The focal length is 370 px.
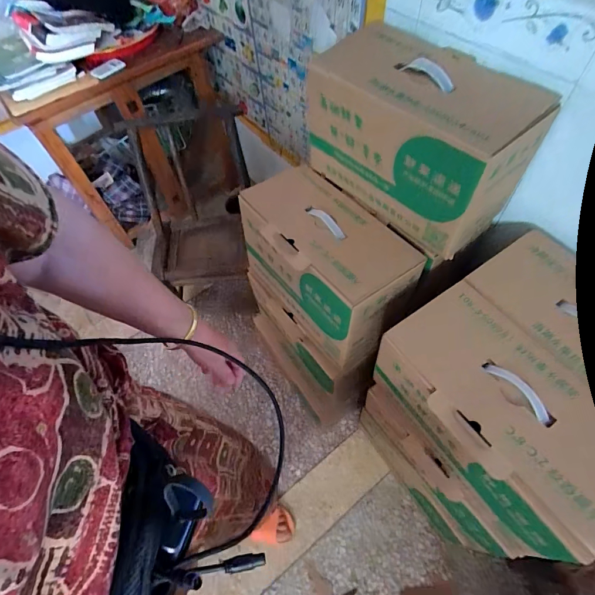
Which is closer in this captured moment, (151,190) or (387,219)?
(387,219)

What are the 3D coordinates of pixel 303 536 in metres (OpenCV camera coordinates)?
(0.016, 0.685, 1.065)

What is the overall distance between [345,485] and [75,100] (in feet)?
4.973

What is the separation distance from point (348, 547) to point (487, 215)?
0.961 metres

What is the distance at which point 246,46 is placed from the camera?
1.164 metres

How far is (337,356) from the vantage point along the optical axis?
0.786 m

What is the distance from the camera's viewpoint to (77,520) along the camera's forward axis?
0.824 feet

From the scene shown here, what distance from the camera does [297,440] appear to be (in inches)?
47.09

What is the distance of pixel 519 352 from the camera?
57.3 cm

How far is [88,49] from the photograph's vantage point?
114.3cm

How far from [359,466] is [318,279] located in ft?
2.488

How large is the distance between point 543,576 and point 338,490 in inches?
20.66

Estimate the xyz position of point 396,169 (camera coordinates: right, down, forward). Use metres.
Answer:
(0.165, -0.213, 0.615)

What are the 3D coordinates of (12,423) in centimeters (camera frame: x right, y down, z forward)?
(-15.2, 6.7, 19.8)

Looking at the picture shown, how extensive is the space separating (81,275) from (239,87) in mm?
1257

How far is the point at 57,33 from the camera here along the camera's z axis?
108.7 cm

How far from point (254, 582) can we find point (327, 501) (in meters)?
0.287

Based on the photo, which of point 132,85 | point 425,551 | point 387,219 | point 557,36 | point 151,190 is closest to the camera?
point 557,36

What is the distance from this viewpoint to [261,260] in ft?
2.774

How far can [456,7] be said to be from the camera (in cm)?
58.3

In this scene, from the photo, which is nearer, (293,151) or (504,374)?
(504,374)

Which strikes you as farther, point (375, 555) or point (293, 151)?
point (293, 151)

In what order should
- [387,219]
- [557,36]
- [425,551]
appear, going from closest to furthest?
1. [557,36]
2. [387,219]
3. [425,551]
